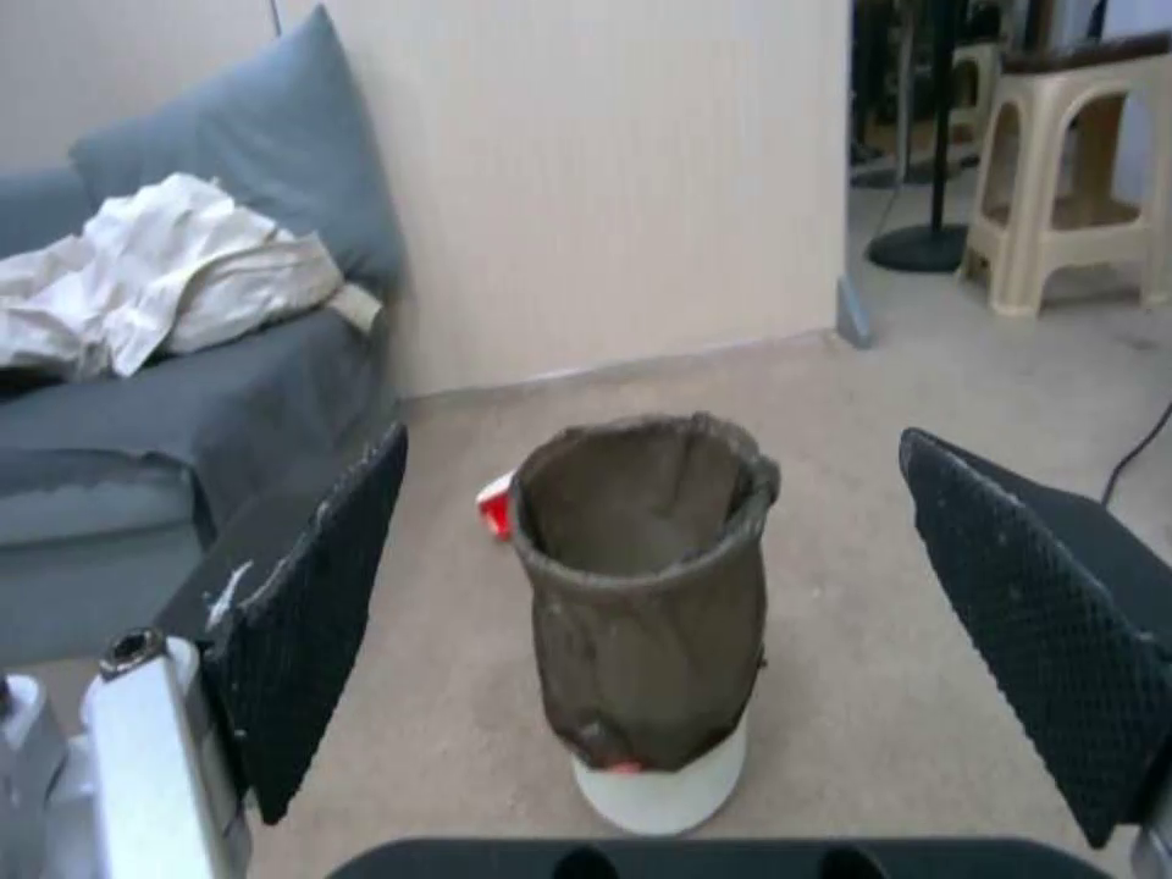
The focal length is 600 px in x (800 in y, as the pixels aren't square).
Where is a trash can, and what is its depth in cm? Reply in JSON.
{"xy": [636, 514], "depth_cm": 70.3}
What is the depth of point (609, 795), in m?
0.560
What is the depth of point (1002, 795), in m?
0.573
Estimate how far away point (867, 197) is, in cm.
270.8
